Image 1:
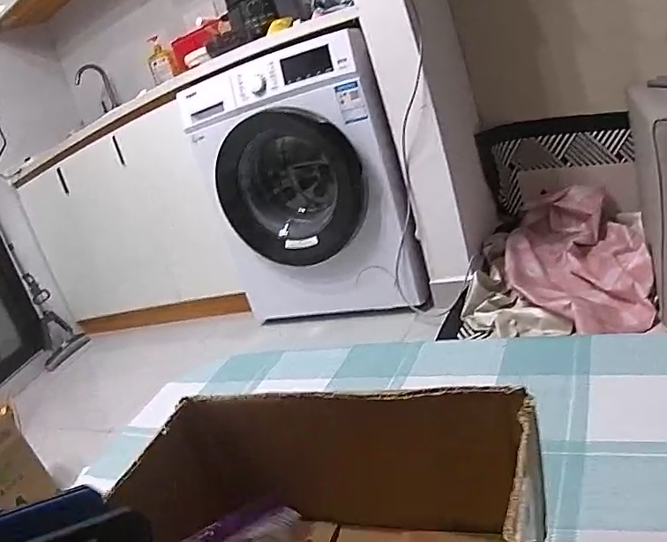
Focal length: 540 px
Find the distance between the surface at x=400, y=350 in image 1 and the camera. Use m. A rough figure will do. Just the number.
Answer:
0.5
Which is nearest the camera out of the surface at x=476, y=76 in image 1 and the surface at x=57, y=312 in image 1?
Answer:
surface at x=476, y=76 in image 1
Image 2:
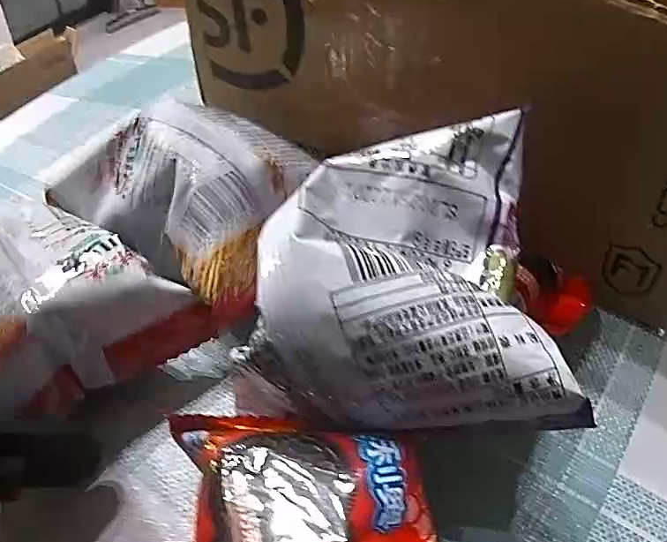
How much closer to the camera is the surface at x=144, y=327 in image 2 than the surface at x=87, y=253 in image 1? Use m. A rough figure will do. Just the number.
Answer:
2.1
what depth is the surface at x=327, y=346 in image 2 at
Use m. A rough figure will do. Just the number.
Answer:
0.1
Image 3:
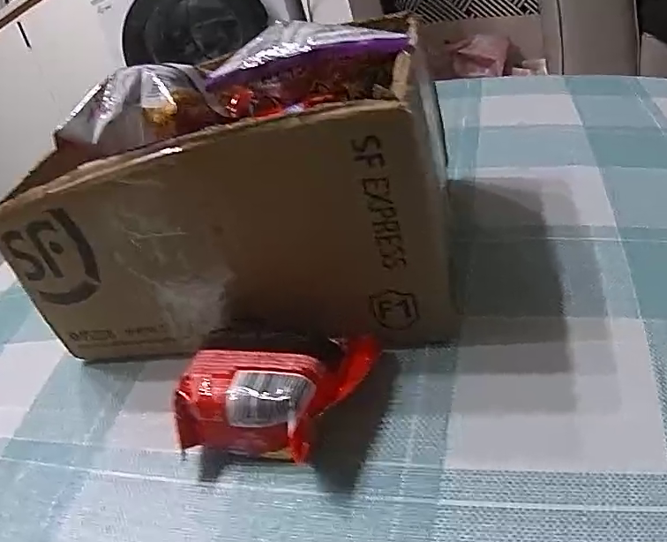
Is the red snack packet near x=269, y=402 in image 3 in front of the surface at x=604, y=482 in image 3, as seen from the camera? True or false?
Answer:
False
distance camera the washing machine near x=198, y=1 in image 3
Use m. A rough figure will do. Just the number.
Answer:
1.5
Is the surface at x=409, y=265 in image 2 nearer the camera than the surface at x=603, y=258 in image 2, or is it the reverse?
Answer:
surface at x=409, y=265 in image 2
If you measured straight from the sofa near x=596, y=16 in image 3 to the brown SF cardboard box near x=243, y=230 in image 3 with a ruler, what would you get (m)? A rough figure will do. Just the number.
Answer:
1.1
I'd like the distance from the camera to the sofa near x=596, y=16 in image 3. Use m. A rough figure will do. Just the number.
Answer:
1.0
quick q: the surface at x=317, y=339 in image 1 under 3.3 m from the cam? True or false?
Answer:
True
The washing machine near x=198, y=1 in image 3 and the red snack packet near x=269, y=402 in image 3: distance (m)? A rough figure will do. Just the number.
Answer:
1.6
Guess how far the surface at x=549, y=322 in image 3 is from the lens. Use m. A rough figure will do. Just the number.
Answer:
0.2
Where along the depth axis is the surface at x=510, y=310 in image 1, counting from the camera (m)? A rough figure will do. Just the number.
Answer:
1.4
